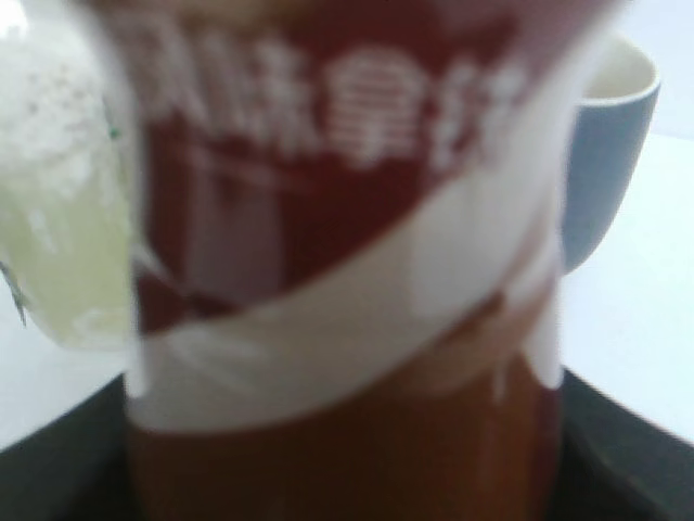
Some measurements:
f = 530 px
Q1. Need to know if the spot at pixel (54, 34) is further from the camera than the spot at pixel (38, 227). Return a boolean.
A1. false

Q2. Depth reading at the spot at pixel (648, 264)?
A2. approximately 22.5 cm

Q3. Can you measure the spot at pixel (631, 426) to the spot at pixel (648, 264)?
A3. approximately 17.6 cm

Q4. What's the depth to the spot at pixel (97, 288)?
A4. approximately 15.2 cm

